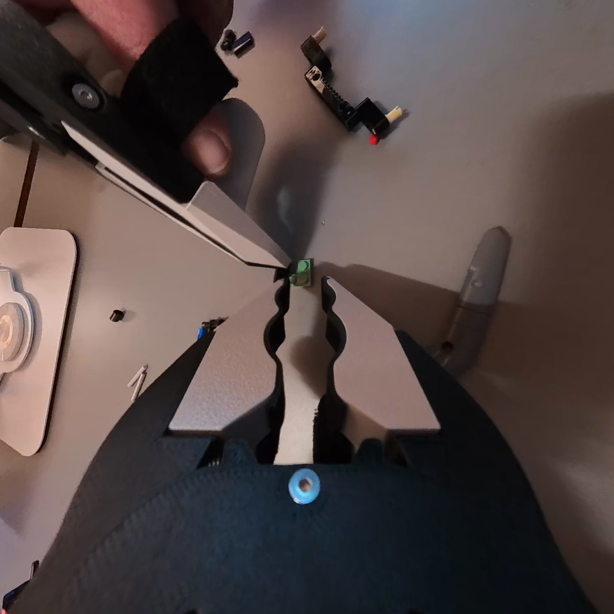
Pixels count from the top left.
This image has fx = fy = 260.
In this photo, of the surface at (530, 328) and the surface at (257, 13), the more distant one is the surface at (257, 13).
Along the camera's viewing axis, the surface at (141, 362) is 20.8 cm out.
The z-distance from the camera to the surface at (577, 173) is 11.3 cm.
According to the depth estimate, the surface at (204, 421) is 6.5 cm from the camera.
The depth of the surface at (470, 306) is 11.9 cm.
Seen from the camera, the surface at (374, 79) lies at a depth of 15.2 cm.
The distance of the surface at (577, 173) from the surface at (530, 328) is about 7.1 cm.
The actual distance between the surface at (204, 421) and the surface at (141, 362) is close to 18.0 cm.
